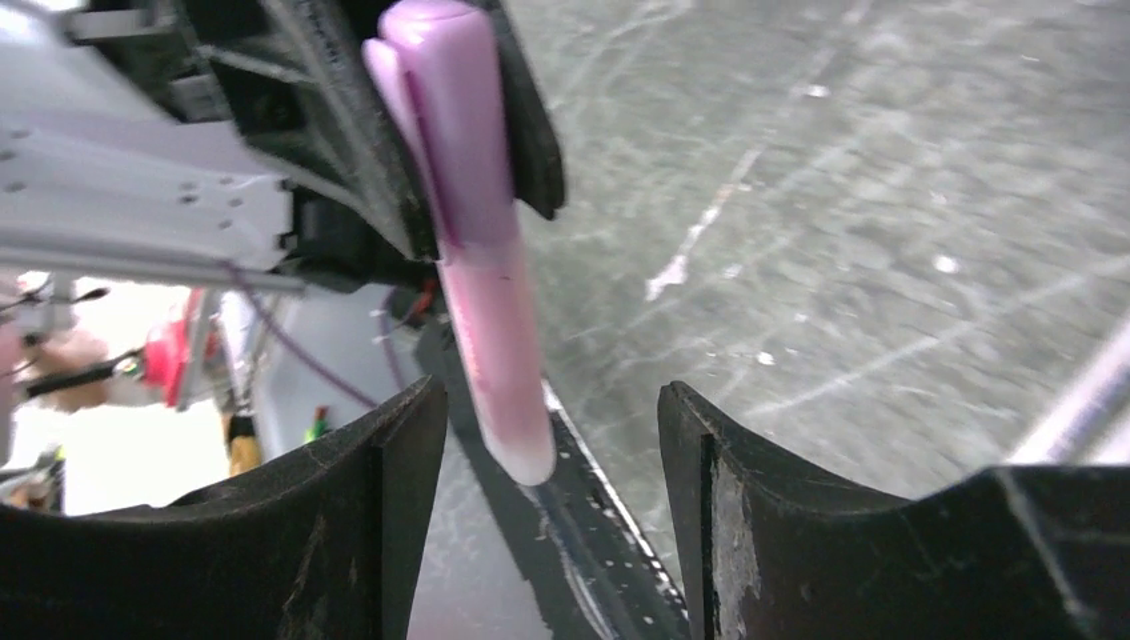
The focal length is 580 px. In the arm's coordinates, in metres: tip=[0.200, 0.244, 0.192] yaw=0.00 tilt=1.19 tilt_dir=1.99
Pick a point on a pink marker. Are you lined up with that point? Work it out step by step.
Pink marker: at (433, 54)
Where the gripper would land if it went straight down: (553, 389)
Offset right in the picture: about 0.039 m (measured parallel to the ground, though from here the point appears left of the landing spot)
Offset up in the picture: about 0.049 m
Picture right, in the arm's axes = (cos(yaw), sin(yaw)) = (cos(0.00), sin(0.00)) = (1.000, 0.000)
Picture up, in the arm's axes = (-sin(yaw), cos(yaw)) = (0.000, 1.000)
Move = offset right * picture right + offset up * picture up = 0.039 * (1.000, 0.000) + 0.049 * (0.000, 1.000) = (0.039, 0.049) m
Target = tip + move = (0.200, 0.244) + (0.039, 0.049) = (0.239, 0.293) m
Distance to move = sqrt(0.039^2 + 0.049^2) = 0.063 m
Lined up (within 0.02 m)? 0.063 >= 0.02, so no
